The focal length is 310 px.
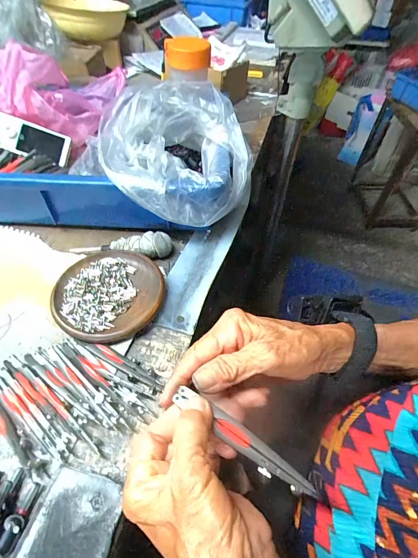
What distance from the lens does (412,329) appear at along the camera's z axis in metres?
0.276

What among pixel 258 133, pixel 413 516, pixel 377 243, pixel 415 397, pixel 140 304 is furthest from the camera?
pixel 377 243

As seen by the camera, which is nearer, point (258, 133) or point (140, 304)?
point (140, 304)

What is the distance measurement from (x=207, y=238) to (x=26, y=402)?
0.262 metres

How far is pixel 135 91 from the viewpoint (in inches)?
15.27

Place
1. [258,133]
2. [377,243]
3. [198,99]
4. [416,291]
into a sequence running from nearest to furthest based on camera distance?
[198,99] < [258,133] < [416,291] < [377,243]

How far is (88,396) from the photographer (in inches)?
9.93

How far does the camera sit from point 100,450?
0.773 ft

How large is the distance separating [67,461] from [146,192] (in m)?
0.266

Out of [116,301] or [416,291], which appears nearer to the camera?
[116,301]

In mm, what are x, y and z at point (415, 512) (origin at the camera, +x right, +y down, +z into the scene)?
(120, 137, 174)

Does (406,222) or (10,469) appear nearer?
(10,469)

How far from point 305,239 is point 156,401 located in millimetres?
1253

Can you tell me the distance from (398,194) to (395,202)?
58mm

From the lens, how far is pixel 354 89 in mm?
2009

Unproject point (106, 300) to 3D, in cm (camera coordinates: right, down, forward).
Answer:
(-11.0, 2.4, 32.8)

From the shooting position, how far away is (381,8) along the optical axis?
214.9 centimetres

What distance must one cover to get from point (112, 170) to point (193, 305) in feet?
0.569

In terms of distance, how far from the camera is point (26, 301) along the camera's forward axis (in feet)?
1.098

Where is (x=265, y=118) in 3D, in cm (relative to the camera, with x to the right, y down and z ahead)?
(11.4, -32.7, 67.8)

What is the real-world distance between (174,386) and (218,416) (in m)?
0.036

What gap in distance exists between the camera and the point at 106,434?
0.245 meters

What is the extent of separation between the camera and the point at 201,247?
0.394m
